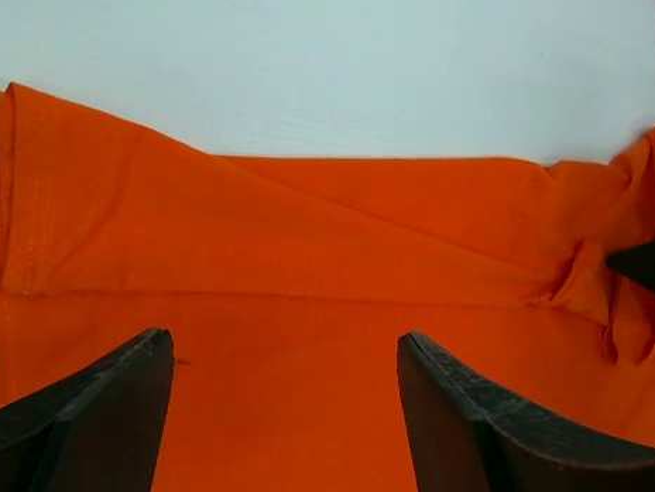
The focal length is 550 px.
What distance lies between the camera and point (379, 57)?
400mm

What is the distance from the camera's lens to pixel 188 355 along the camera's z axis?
12.72 inches

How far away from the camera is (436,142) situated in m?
0.418

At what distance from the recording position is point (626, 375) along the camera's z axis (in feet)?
1.599

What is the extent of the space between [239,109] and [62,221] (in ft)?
0.414

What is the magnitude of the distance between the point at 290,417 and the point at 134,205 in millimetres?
163

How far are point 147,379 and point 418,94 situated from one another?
1.118 ft

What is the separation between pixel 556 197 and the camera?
0.458 m

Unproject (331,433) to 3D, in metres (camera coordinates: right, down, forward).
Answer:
(0.002, 0.125, 0.362)

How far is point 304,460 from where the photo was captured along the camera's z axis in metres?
0.351

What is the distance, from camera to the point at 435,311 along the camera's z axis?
0.407 m

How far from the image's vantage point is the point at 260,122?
1.165ft

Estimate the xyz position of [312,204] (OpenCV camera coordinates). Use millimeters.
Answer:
(-10, -27, 364)

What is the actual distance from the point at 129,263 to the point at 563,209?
13.48 inches

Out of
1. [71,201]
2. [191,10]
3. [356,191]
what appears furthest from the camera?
[356,191]

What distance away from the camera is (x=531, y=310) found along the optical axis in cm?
44.8

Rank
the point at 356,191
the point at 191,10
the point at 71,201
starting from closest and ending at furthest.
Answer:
the point at 71,201 < the point at 191,10 < the point at 356,191

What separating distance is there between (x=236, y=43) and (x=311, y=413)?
241 mm

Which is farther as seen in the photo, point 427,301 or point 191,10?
point 427,301

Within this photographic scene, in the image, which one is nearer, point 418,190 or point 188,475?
point 188,475

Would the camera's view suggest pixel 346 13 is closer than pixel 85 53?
No

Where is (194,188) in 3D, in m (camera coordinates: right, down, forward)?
(-0.080, -0.034, 0.329)

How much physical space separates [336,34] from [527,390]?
0.307 metres
